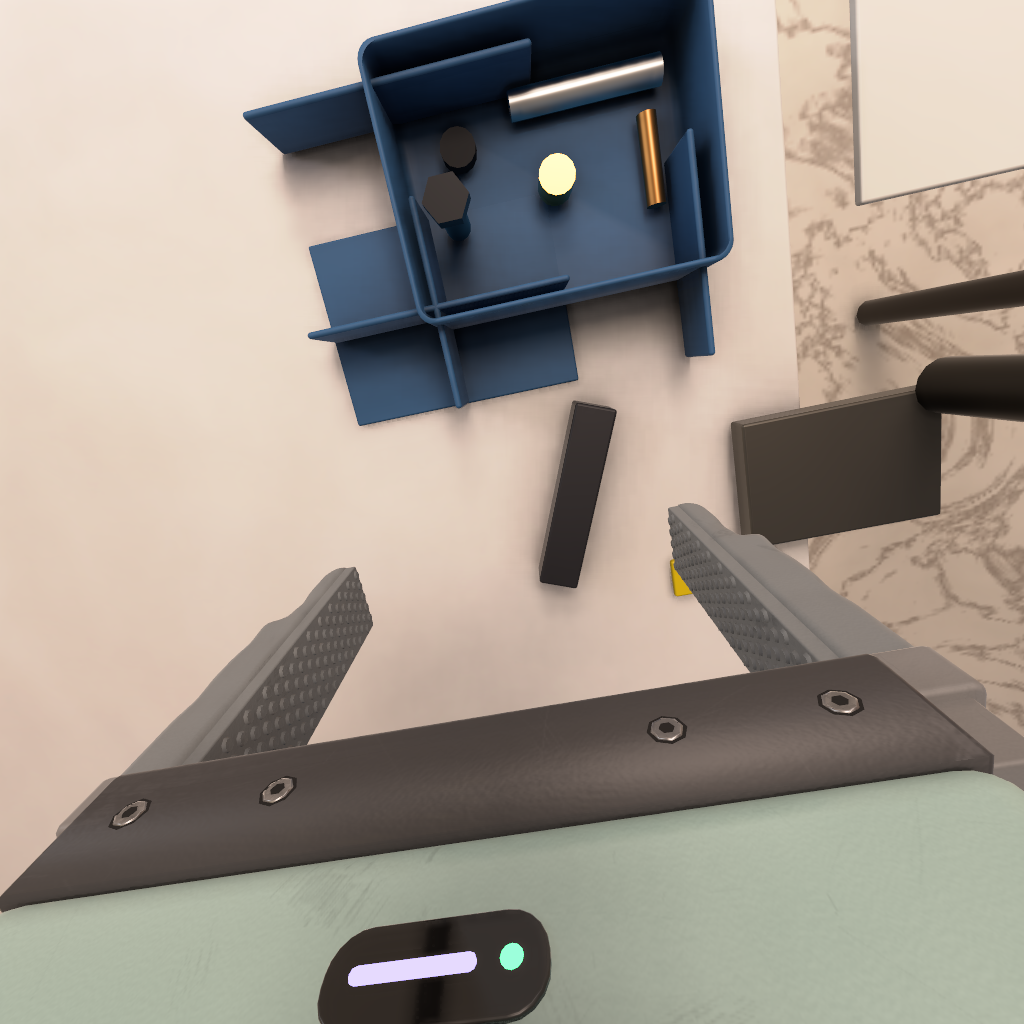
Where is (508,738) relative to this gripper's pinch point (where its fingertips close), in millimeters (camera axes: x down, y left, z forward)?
(10, 1, -117)

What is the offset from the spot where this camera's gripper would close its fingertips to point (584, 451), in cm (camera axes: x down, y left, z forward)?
(-6.1, -4.8, 16.4)

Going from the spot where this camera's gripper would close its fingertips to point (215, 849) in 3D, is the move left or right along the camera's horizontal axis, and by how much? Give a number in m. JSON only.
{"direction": "left", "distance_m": 0.035}

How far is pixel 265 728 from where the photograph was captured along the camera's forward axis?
0.116 meters

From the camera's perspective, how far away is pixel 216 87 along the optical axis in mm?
321

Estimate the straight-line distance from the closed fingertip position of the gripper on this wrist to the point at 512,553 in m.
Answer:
0.215

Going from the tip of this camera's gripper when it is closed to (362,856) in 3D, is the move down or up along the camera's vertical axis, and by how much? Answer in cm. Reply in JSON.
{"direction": "down", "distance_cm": 1.8}

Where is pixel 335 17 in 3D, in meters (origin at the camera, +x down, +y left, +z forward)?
(-0.295, 0.105, 0.310)

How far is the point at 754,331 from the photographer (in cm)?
35.3

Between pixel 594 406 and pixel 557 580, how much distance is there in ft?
0.410

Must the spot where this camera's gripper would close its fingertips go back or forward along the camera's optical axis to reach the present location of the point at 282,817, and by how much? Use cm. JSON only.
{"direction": "back", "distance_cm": 12.2}

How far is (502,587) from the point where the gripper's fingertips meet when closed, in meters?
0.226

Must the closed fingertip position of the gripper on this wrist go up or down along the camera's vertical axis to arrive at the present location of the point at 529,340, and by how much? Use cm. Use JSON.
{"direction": "up", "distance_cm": 13.7}

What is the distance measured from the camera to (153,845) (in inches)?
2.47

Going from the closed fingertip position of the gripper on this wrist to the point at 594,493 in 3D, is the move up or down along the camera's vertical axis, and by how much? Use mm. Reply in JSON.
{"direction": "up", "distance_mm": 33}

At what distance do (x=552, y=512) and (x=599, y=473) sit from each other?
43mm

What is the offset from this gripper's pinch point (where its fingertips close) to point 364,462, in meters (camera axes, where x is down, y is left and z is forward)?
(-0.056, 0.110, 0.197)

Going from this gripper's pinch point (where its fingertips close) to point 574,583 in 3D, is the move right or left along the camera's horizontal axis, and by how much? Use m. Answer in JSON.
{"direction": "right", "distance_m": 0.044}

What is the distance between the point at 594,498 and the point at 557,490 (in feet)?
0.085

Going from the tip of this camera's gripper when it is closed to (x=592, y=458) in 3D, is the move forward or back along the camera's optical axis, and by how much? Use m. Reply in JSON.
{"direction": "forward", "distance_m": 0.165}
